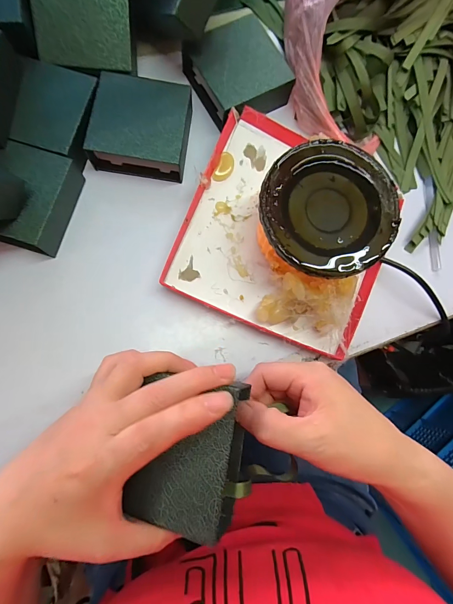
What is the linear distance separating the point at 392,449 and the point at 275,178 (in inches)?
8.48

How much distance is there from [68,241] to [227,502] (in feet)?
0.914

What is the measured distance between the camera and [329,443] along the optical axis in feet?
0.648

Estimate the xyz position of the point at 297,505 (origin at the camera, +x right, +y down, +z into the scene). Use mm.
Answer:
(80, 228, 351)

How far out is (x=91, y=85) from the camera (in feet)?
1.018

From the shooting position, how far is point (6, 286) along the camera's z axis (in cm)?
32.5

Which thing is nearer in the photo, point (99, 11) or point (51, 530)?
point (51, 530)

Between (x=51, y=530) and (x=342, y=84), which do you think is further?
(x=342, y=84)

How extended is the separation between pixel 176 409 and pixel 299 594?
0.490ft

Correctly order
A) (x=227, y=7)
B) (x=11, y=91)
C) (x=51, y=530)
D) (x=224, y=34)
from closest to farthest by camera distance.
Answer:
(x=51, y=530) → (x=11, y=91) → (x=224, y=34) → (x=227, y=7)

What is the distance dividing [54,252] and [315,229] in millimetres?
248

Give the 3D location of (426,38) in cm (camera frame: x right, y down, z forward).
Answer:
(22.0, -29.1, 34.4)

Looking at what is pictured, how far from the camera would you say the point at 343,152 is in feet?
0.866

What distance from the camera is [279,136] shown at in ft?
1.090

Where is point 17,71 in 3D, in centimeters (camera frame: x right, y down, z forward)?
(-20.0, -22.1, 29.9)

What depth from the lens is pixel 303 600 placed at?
19.3 centimetres

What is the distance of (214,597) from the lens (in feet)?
0.656

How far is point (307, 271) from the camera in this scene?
0.254 metres

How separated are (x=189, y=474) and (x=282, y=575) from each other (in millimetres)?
98

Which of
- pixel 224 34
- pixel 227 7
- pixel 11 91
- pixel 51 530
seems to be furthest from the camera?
pixel 227 7

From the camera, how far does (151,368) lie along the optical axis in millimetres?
213

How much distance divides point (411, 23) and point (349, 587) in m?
0.527

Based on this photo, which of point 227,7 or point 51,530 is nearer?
point 51,530
